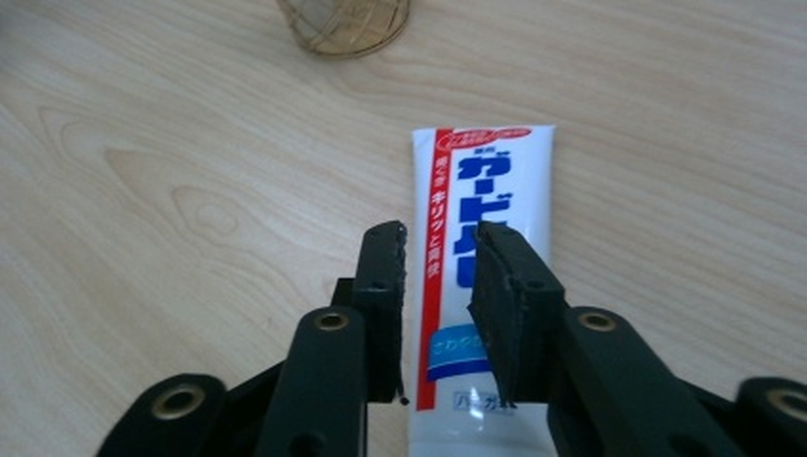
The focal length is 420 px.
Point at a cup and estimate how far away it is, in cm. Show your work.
Location: (339, 27)
Endpoints: (292, 28), (402, 28)
Size in pixels = 402 - 292 = 110 px
Actual size ≈ 6.0 cm
Depth = focal length * actual size / size in pixels = 420 * 6.0 / 110 = 22.9 cm
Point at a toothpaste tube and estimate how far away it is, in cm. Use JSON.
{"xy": [482, 166], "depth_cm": 15.8}
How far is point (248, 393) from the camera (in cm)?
6.3
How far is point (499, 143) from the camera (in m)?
0.166
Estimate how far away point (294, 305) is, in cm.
16.5
